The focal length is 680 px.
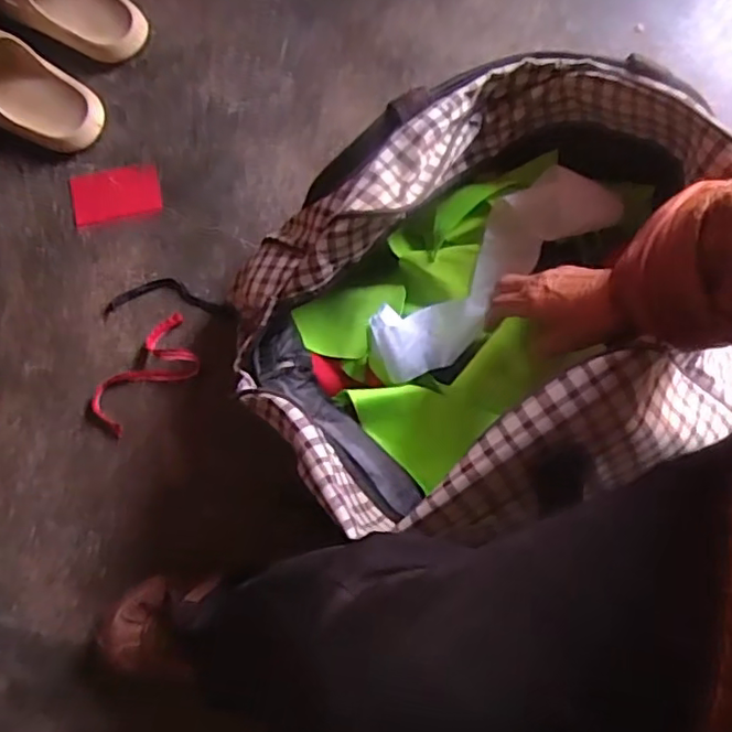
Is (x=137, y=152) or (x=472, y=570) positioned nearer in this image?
(x=472, y=570)

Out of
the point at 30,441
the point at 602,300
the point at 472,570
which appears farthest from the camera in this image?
the point at 30,441

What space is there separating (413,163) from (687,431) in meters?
0.303

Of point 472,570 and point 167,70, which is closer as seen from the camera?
point 472,570

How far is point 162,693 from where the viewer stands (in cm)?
64.9

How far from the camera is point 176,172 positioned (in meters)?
0.774

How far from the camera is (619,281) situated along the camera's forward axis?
464 mm

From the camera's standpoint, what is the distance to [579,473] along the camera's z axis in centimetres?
50.2

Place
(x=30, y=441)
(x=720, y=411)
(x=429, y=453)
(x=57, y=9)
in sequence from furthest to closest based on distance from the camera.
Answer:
(x=57, y=9)
(x=30, y=441)
(x=429, y=453)
(x=720, y=411)

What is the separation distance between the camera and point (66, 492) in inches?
27.59

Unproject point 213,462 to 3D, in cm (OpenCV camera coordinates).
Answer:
(-15.5, 9.8, 68.8)

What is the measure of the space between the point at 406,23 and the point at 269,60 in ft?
0.545

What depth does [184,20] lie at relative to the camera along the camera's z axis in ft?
2.654

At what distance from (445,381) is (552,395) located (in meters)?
0.193

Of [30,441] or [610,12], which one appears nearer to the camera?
[30,441]

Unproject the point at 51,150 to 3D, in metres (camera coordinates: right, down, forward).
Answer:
(-0.358, -0.245, 0.771)

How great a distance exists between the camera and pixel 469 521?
504mm

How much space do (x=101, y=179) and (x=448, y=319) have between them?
44.3cm

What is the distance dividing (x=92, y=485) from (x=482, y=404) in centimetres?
40.8

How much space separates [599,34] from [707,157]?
13.84 inches

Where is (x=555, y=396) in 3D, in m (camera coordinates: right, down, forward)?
(0.131, 0.021, 0.468)

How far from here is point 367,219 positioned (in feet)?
1.792

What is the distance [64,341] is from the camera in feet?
2.426
